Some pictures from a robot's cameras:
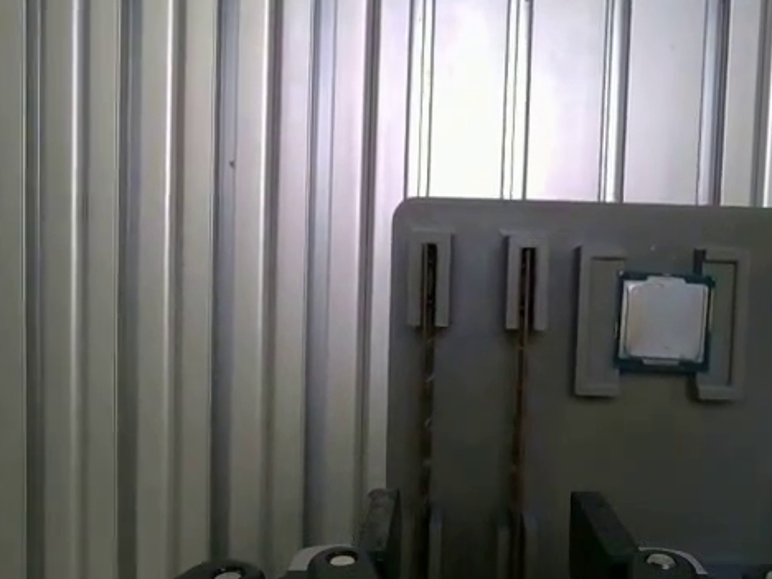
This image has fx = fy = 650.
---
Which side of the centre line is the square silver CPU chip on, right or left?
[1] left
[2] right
2
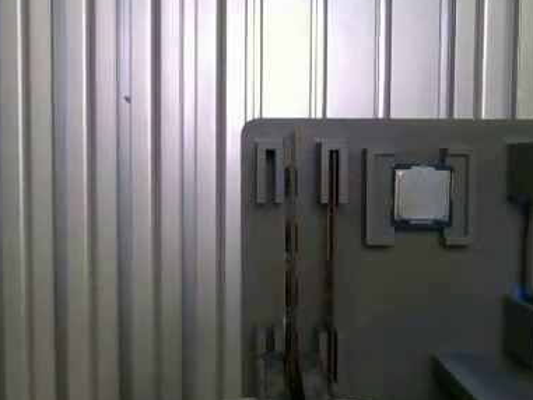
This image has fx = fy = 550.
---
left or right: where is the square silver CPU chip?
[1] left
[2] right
2
